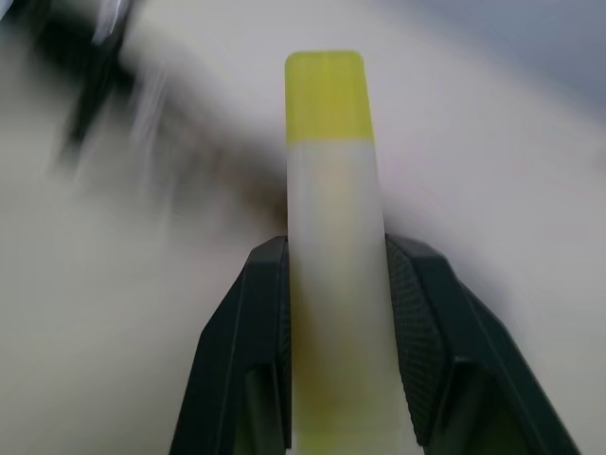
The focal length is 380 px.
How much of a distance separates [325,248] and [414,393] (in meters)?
0.04

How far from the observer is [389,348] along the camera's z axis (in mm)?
80

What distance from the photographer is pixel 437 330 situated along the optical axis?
0.06 metres

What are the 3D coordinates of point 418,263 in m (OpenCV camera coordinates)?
(0.023, 0.007, 0.072)

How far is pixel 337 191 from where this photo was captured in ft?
0.30

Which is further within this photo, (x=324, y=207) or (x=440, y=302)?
(x=324, y=207)

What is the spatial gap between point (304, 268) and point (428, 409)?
0.122 ft

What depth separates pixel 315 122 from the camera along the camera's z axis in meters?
0.10

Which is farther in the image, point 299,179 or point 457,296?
point 299,179

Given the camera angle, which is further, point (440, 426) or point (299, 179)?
point (299, 179)

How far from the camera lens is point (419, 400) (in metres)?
0.07

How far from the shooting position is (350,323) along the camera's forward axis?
81 millimetres

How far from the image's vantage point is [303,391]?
0.257ft

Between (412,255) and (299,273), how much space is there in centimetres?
2.5

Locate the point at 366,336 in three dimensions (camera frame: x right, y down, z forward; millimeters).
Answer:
(15, 24, 80)

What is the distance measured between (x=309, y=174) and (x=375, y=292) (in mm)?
32

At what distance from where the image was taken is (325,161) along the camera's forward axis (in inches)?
3.69
